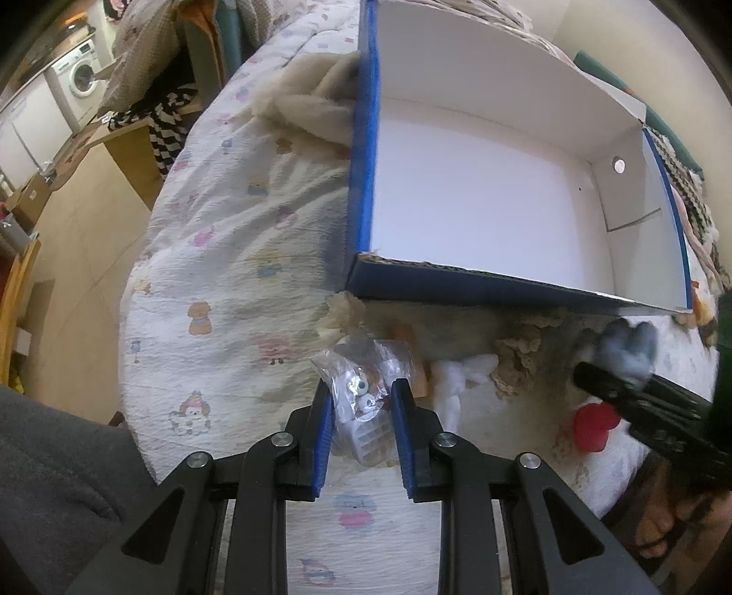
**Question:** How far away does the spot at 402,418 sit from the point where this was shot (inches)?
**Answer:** 3.4

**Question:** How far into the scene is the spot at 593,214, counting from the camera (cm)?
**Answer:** 26.0

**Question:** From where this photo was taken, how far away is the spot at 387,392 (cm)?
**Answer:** 11.7

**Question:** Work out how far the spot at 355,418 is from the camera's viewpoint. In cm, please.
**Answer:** 11.0

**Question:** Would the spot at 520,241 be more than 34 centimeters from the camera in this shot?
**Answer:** no

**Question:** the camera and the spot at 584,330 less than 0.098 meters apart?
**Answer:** no

